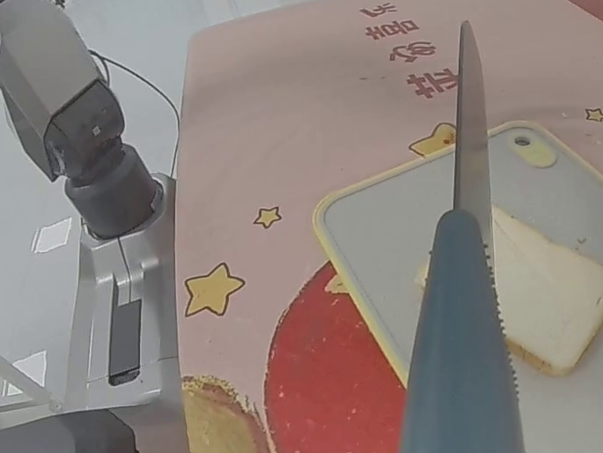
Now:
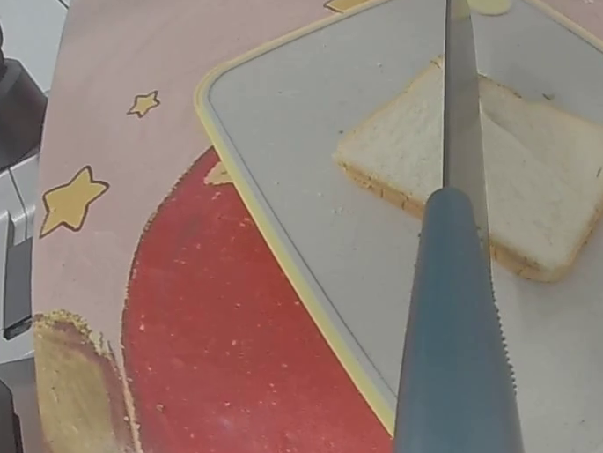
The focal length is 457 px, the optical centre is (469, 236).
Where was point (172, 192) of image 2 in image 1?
[299, 295]
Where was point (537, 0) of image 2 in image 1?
[575, 153]
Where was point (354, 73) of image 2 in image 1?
[436, 213]
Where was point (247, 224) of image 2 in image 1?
[361, 326]
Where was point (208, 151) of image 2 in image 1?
[326, 264]
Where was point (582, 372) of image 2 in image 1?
[593, 444]
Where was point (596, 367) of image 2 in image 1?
[602, 442]
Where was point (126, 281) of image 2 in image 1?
[265, 360]
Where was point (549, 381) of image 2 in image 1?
[570, 449]
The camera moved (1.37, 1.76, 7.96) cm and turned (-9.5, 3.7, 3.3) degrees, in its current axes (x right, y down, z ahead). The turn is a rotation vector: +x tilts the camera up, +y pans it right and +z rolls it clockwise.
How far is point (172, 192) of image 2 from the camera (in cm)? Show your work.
Same point in image 1: (299, 295)
Lens distortion: too large to triangulate
Estimated depth ≈ 18.2 cm
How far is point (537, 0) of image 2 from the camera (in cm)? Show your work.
Same point in image 1: (575, 153)
Lens distortion: too large to triangulate
Estimated depth ≈ 25.9 cm
